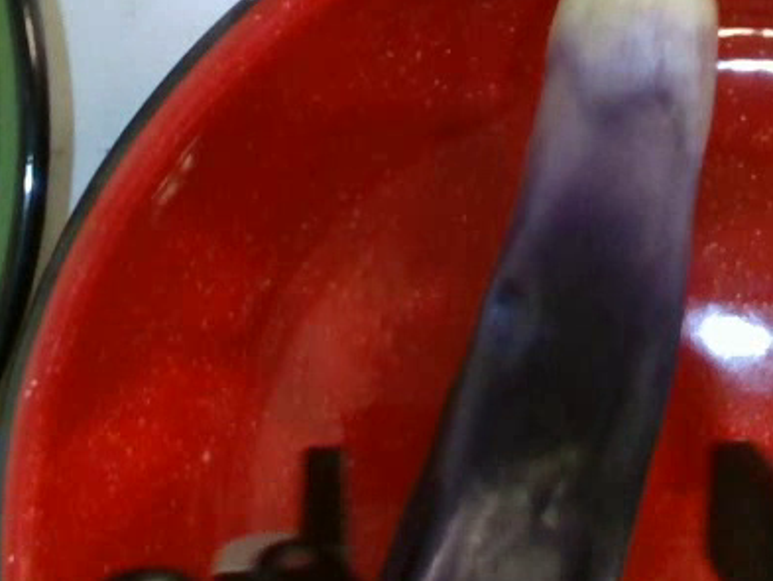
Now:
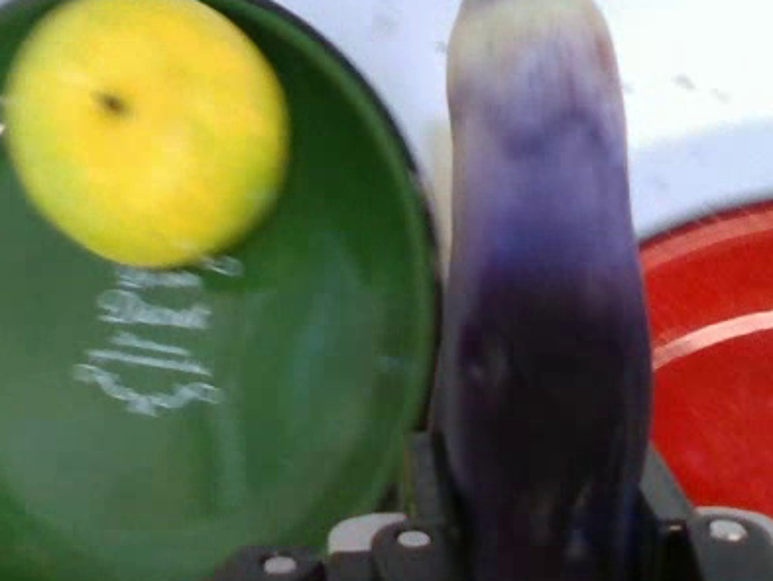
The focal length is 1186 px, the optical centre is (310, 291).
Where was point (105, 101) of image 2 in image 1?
out of view
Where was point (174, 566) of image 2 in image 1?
out of view
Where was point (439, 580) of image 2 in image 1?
on the gripper
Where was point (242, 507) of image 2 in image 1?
out of view
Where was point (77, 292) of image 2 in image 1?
out of view
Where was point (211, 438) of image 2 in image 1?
out of view
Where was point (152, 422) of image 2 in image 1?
out of view
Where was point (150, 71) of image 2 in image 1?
out of view
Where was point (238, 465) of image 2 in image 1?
out of view
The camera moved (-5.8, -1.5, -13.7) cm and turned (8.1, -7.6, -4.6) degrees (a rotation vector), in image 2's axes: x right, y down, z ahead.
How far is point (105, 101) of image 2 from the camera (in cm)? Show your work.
Same point in image 1: out of view, so can't triangulate
Depth ≈ 34.3 cm
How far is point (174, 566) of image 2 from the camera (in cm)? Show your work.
Same point in image 1: out of view, so can't triangulate
Depth ≈ 39.5 cm
